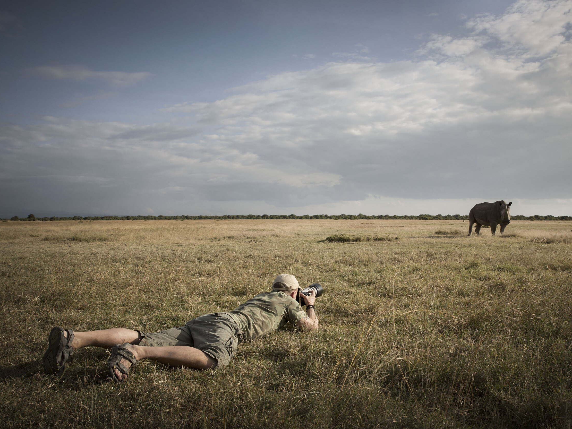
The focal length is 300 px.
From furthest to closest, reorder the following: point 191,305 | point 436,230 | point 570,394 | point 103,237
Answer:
point 436,230, point 103,237, point 191,305, point 570,394

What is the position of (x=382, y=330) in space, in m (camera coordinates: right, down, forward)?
(1.51, 1.80, 4.54)

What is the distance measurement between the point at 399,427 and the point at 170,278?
718 cm

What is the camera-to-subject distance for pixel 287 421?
98.1 inches

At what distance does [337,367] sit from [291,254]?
30.8 feet

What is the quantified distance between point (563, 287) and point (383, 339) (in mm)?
5783

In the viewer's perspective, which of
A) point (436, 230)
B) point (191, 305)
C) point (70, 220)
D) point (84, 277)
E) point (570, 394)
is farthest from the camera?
point (70, 220)

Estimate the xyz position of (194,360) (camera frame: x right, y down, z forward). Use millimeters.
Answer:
(-1051, 1691, 3463)

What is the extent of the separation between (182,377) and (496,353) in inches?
150

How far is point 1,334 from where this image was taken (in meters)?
4.79

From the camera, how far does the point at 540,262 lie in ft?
32.3

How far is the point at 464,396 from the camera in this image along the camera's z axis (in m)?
2.98

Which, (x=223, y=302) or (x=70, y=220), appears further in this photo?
(x=70, y=220)

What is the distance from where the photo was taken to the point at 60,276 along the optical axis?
854 centimetres

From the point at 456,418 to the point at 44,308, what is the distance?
719 centimetres

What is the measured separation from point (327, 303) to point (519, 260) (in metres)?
8.69

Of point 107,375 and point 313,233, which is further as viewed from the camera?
point 313,233

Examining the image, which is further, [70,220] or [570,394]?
[70,220]

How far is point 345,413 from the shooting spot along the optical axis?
264 centimetres

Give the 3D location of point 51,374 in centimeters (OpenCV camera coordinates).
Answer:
(-270, 185, 355)

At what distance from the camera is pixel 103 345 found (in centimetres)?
368

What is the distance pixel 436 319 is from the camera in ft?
16.7

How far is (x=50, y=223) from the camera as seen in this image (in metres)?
50.7
